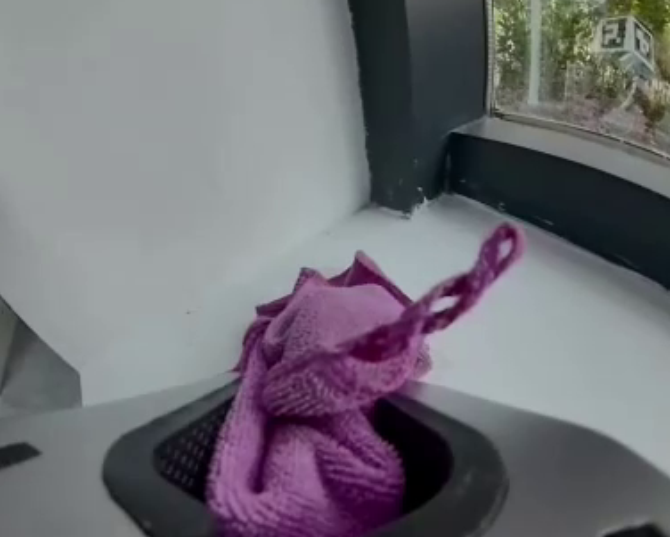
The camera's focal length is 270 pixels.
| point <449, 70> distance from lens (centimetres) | 14.7 |
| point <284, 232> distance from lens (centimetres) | 18.0 |
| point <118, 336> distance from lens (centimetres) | 13.6 |
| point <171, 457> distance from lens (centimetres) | 5.8 |
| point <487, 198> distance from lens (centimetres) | 18.5 |
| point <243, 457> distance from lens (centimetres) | 6.8 |
